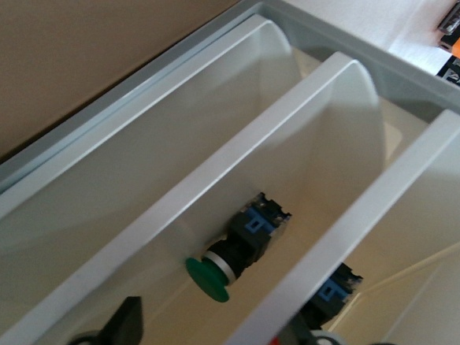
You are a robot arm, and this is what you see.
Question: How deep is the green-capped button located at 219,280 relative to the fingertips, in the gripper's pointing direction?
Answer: 4.4 centimeters.

